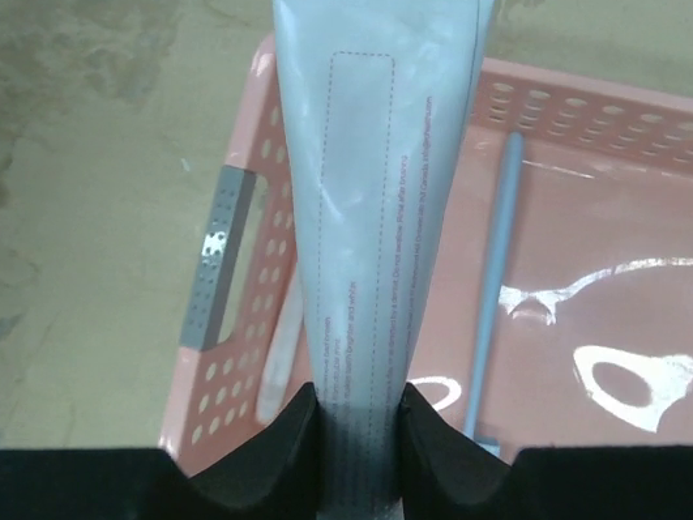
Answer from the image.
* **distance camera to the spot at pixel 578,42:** 29 centimeters
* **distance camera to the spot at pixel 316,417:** 11 centimeters
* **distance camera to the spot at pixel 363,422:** 12 centimeters
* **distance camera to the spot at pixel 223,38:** 33 centimeters
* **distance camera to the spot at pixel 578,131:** 26 centimeters
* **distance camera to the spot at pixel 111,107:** 35 centimeters
